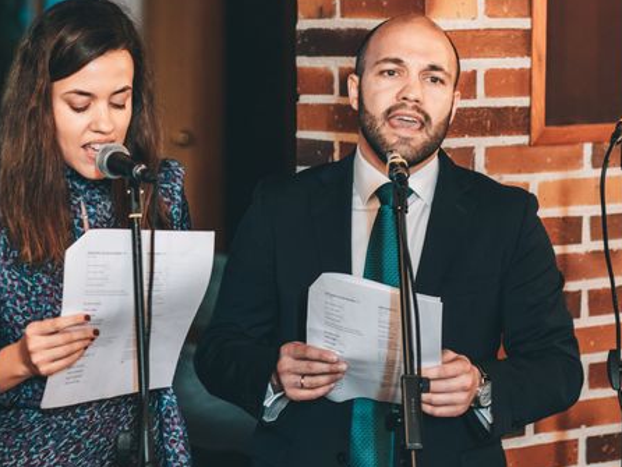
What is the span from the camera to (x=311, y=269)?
248 cm

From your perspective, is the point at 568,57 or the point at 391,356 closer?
the point at 391,356

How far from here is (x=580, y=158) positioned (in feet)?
10.0

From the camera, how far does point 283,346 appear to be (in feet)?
7.60

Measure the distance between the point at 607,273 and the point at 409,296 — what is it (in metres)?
1.21

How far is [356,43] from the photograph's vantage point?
2950mm

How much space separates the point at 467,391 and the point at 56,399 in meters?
0.68

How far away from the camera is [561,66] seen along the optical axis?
3054mm

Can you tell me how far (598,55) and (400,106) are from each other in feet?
2.84

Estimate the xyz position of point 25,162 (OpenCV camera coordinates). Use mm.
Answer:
(-496, -124, 2344)

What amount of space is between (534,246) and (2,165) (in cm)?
97

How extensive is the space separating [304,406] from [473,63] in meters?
0.89

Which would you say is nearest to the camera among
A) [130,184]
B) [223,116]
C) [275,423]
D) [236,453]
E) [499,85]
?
[130,184]

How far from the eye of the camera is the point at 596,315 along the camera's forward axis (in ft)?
10.2

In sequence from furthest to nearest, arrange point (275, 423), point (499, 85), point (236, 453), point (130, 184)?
1. point (236, 453)
2. point (499, 85)
3. point (275, 423)
4. point (130, 184)

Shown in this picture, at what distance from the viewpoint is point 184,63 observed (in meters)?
7.11

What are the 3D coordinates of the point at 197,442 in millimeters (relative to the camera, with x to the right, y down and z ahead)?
(-363, 667, 4325)

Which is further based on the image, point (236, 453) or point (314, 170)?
point (236, 453)

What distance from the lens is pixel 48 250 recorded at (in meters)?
2.33

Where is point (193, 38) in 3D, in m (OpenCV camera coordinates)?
(-0.62, -1.02, 7.06)

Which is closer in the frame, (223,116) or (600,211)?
(600,211)

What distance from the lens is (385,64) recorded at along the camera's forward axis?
2443 mm

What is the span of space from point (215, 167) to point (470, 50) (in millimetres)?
4322
